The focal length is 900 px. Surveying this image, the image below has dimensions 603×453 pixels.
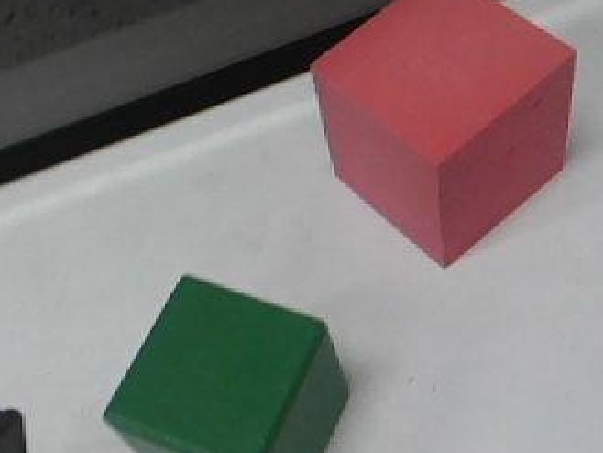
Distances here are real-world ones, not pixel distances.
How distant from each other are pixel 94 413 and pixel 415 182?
13.2 centimetres

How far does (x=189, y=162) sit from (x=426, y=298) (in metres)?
0.111

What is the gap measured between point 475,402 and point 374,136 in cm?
9.0

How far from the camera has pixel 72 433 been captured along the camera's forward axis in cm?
30.1

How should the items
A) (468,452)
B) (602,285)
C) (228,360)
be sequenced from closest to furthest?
(228,360) < (468,452) < (602,285)

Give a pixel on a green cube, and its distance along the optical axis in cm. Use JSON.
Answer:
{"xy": [230, 397], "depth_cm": 24.5}

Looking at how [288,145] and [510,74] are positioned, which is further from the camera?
[288,145]

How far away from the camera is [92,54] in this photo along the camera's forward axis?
0.338 m

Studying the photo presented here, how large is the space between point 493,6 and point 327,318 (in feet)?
0.378

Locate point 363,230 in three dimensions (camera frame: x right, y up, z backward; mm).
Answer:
(22, -1, -324)

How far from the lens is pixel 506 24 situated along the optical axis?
0.930 ft

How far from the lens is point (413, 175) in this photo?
11.00 inches

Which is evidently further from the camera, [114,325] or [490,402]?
[114,325]

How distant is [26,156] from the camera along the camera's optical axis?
371 millimetres

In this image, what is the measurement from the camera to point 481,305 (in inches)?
11.79

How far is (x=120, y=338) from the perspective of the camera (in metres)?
0.318

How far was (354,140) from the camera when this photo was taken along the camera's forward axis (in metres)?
0.299

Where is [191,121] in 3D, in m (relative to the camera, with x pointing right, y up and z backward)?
(-0.044, 0.042, -0.366)
